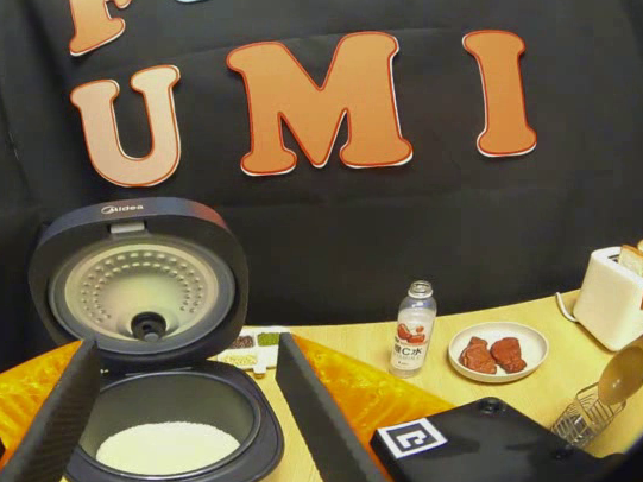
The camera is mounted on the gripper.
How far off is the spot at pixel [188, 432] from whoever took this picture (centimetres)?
42.5
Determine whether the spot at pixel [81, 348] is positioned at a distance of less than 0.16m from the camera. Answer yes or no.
Yes
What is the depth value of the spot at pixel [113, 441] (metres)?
0.376
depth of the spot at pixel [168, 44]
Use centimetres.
68.9
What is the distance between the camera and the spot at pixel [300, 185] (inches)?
30.8
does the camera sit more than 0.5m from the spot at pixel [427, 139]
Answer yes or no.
Yes
